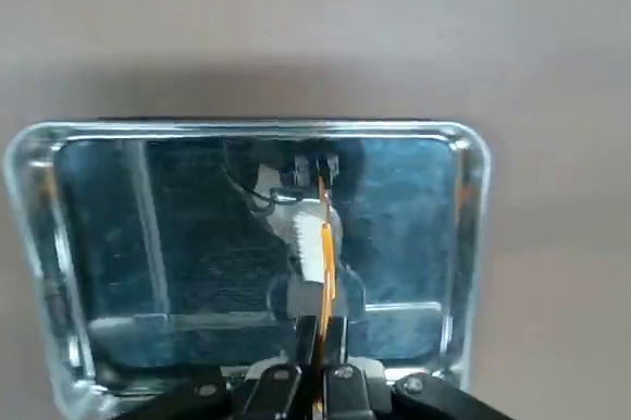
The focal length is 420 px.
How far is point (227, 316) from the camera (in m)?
0.281
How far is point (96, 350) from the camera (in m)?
0.278
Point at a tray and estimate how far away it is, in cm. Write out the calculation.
Position in the image: (163, 266)
Edges: (33, 275), (477, 264)
Span in pixels = √((477 − 33)² + (275 − 264)²) = 444 px
Real span ≈ 27.3 cm
Depth = focal length × real span ÷ span in pixels = 420 × 27.3 ÷ 444 = 25.8 cm
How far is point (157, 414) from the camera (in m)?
0.093
